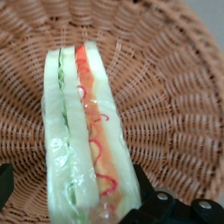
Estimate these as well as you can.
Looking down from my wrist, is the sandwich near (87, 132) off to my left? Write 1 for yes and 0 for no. 0
